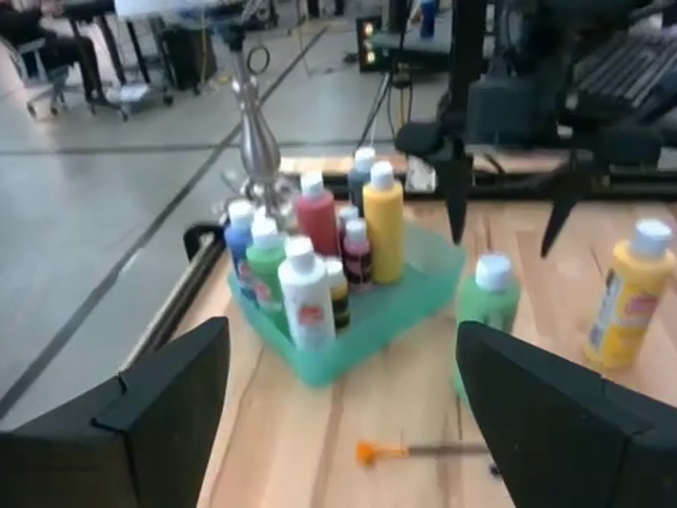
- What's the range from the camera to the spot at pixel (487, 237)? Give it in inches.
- Somewhere near 27.5 inches.
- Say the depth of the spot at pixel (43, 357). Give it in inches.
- The spot at pixel (43, 357) sits about 67.1 inches away.
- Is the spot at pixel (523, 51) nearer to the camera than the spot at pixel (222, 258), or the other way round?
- Going with the spot at pixel (523, 51).
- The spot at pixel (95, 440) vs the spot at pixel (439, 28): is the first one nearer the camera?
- Yes.
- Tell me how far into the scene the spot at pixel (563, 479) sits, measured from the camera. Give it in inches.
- I'd say 2.9 inches.
